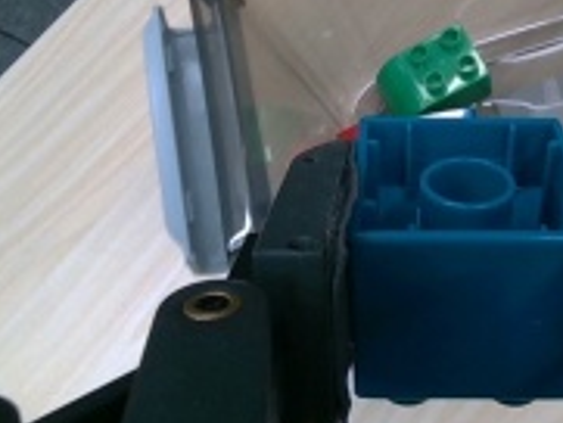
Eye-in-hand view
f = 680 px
**Question:** Kindly provide the distance between the blue building block near (x=471, y=259) and the point at (x=250, y=116).
**Answer:** ~142 millimeters

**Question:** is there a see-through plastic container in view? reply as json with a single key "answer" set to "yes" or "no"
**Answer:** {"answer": "yes"}

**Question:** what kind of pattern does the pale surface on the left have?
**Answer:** it has a light wood-grain pattern with soft streaks.

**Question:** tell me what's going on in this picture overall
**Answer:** a black gripper finger is up against a big blue toy block on the right side of the view. behind it there's a clear plastic container with a green toy brick in it, and it all sits over a pale wood-look surface.

